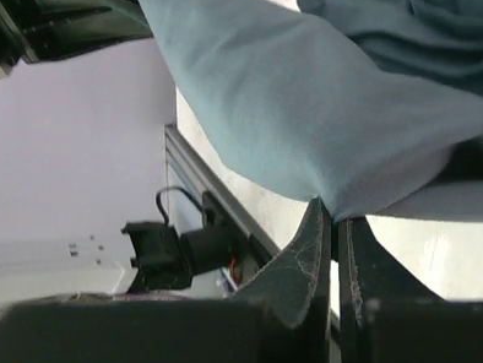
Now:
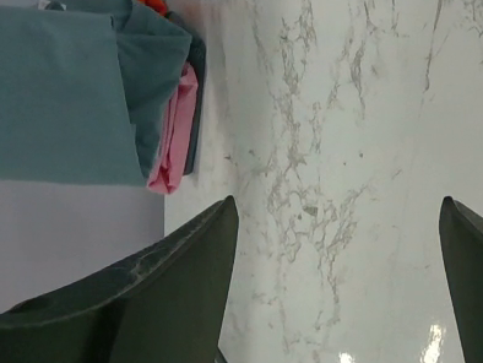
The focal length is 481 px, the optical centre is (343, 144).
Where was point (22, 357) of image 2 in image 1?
on the gripper
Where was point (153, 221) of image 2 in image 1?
[163, 102]
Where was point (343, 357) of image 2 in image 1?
hidden
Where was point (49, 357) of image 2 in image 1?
on the gripper
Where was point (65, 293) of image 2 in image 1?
on the gripper
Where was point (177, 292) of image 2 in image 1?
on the gripper
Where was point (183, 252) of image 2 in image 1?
on the gripper
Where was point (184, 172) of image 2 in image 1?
hidden
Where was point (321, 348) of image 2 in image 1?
hidden
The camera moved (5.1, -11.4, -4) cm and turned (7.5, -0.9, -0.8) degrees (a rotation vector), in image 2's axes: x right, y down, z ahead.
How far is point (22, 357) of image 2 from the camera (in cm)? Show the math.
Same point in image 1: it moves with the camera, so can't triangulate
Estimated depth ≈ 5.0 cm
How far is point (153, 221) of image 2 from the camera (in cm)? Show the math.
Same point in image 1: (163, 102)
Lens distortion: small
With the camera's turn undone = (163, 102) rotated by (-7.5, 0.9, 0.8) degrees = (172, 163)
Parallax in y = 163 − 221 = -58 px
Pixels from centre = 163 − 144 = 19 px
Depth = (focal length × move down − pixels from centre × move ahead) ÷ parallax = (481 × (-11.4) − 19 × (-4)) ÷ (-58) = (-5483.4 − (-76)) ÷ (-58) = -5407.4 ÷ (-58) = 93.2 cm
